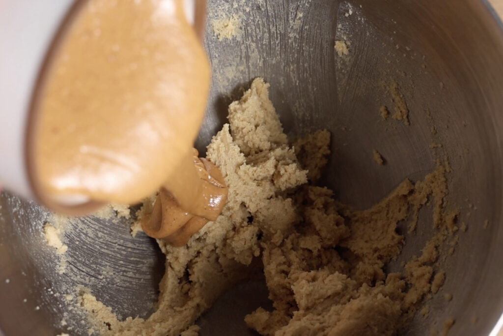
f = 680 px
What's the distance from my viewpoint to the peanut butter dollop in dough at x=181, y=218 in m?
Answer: Maybe 0.336 meters.
